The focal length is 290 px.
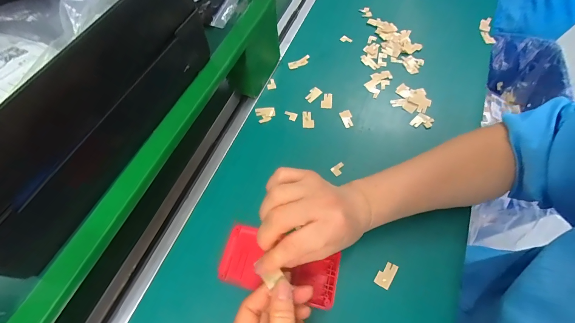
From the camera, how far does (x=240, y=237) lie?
0.33 m

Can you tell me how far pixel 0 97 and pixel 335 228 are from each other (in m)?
0.24

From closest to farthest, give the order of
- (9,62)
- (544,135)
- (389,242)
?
(9,62)
(544,135)
(389,242)

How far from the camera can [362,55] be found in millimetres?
466

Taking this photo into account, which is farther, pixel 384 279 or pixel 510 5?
pixel 510 5

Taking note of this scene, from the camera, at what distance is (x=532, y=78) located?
0.68 meters

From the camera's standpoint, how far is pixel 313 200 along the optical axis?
0.24m

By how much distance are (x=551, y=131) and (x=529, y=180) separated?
49 millimetres

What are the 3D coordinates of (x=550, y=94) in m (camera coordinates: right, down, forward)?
(0.605, -0.153, 0.675)

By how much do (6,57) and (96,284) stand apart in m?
0.22

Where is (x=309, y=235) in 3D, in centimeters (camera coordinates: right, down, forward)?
(1.7, 5.8, 22.9)

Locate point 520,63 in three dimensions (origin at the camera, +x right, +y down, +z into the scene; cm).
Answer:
(54.4, -22.8, 68.6)

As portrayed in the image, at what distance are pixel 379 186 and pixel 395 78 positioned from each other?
0.22m

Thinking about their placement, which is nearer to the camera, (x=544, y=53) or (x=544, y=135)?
(x=544, y=135)

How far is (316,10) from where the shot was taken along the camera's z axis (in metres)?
0.52

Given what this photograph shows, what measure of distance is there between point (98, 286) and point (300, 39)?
428 millimetres

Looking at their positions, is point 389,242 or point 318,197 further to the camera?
point 389,242

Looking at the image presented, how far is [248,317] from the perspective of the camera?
22.5 cm

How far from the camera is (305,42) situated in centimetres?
47.4

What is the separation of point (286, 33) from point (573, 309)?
496mm

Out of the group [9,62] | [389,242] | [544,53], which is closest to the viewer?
[9,62]

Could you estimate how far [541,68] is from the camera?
668 millimetres

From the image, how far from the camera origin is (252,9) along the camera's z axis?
0.37 m
